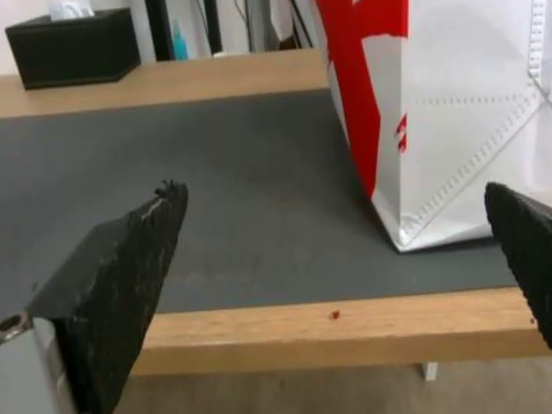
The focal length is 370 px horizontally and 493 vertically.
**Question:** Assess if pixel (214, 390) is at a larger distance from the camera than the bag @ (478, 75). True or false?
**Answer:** true

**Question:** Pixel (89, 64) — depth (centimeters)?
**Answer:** approx. 77.9 cm

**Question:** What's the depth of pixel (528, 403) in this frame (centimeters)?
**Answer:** approx. 101.4 cm

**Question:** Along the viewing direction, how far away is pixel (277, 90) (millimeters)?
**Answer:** approx. 632 mm

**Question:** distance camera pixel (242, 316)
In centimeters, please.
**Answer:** approx. 28.4 cm

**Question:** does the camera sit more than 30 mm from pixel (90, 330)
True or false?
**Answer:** true

